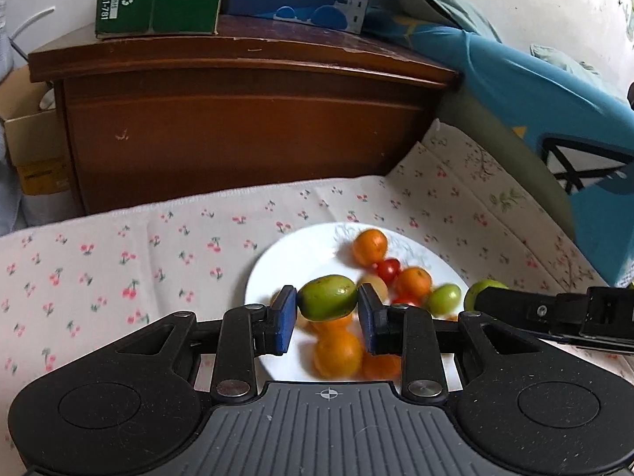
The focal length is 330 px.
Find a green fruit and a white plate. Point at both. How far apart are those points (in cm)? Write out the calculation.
Green fruit: pixel (328, 297), depth ≈ 14.4 cm
White plate: pixel (308, 254), depth ≈ 28.7 cm
Offset in the image plane ≈ 1.9 cm
Depth offset = 28.7 − 14.4 = 14.3 cm
Distance = √(offset in the image plane² + depth offset²) = √(1.9² + 14.3²) = 14.4 cm
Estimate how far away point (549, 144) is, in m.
0.284
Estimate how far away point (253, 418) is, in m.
0.052
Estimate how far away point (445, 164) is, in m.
0.391
